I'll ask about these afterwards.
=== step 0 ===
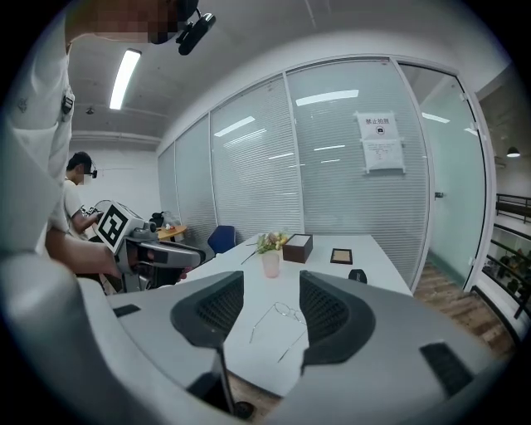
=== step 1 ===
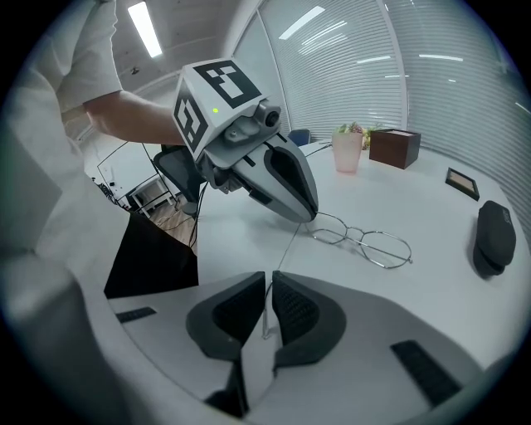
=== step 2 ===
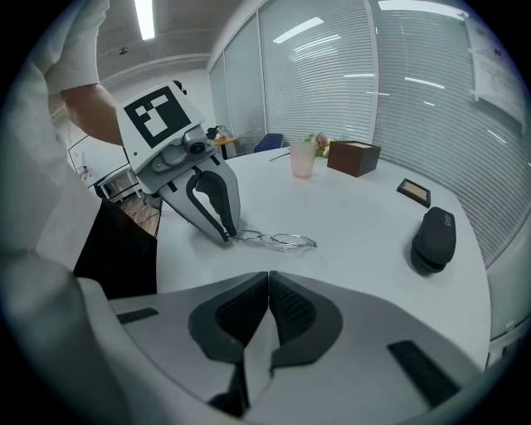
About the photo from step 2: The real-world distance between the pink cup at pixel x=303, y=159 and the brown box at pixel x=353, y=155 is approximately 17 centimeters.
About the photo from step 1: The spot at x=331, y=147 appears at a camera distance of 54 centimeters.
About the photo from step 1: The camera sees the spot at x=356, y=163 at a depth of 27 centimeters.
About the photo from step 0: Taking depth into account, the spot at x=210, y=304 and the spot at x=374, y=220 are 114 centimeters apart.
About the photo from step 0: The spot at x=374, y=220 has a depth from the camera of 81 centimeters.
